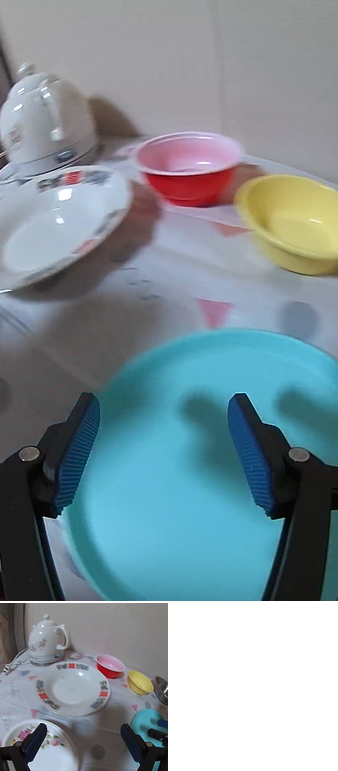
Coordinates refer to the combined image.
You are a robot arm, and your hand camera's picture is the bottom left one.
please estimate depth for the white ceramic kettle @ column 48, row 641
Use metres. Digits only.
0.296
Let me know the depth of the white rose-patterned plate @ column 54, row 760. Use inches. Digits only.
5.5
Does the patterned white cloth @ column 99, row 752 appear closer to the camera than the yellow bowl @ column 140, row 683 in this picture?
Yes
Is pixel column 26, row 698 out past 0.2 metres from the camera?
Yes
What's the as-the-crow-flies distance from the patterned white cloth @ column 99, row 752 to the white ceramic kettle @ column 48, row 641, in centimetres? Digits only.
38.1
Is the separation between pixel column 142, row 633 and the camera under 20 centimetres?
No
